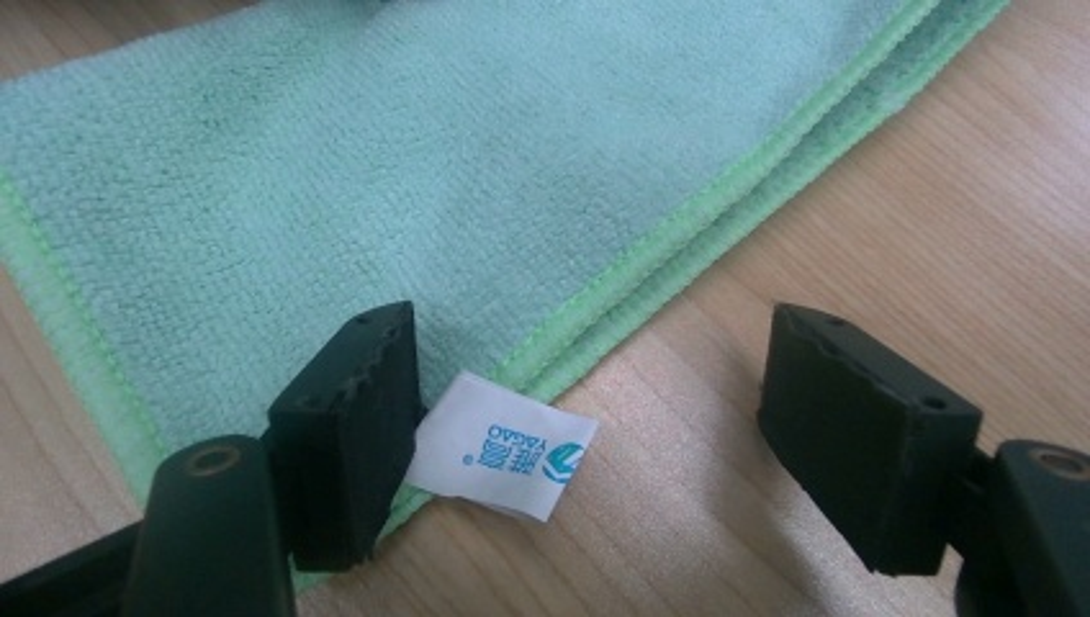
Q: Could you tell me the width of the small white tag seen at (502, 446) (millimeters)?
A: 19 mm
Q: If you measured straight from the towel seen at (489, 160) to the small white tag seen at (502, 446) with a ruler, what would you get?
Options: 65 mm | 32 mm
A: 65 mm
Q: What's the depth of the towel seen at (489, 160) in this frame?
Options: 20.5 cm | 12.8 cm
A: 12.8 cm
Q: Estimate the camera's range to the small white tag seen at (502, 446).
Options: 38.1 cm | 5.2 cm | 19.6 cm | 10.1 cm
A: 10.1 cm
